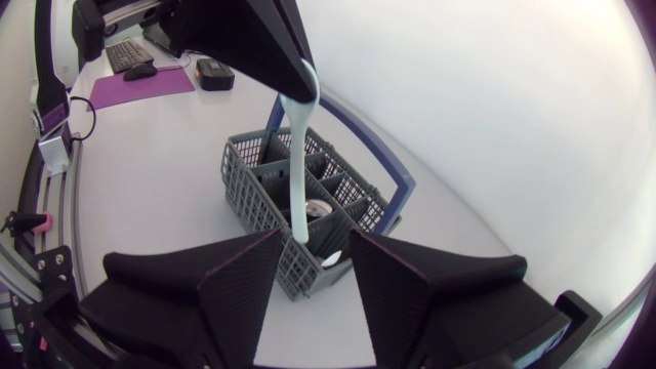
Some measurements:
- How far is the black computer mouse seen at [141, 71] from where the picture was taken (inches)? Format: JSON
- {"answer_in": 21.3}
